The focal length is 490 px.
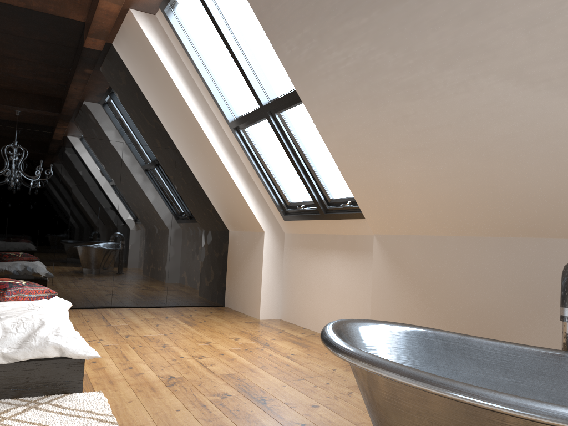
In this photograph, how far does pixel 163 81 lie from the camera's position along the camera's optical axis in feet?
17.7

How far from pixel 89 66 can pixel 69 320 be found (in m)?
3.76

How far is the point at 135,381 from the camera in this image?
3.03 meters

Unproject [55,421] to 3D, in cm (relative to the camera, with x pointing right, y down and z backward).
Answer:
(-107, 97, -229)

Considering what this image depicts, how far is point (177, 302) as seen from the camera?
626 cm

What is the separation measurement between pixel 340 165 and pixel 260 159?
5.70 feet

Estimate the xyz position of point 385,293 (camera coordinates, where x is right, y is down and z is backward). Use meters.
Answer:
(0.77, 0.61, -3.72)

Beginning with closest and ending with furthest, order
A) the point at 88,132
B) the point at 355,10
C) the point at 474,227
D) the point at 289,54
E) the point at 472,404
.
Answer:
the point at 472,404 < the point at 355,10 < the point at 474,227 < the point at 289,54 < the point at 88,132

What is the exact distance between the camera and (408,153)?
3056mm

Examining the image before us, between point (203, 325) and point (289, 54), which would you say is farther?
point (203, 325)

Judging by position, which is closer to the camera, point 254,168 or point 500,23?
point 500,23

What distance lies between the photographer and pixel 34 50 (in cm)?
556

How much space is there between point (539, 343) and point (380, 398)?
1449 mm

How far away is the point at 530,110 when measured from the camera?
7.42 ft

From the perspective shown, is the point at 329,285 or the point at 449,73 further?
the point at 329,285

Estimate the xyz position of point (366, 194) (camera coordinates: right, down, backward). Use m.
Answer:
(0.61, -0.14, -3.66)

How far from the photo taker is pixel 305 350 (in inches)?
162

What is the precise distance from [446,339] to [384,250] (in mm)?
1745

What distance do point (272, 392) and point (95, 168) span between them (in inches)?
156

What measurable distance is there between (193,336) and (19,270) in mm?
2377

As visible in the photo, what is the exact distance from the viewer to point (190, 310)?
5.98 m

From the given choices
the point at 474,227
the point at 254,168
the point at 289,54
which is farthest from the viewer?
the point at 254,168

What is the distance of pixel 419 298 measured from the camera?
340 cm
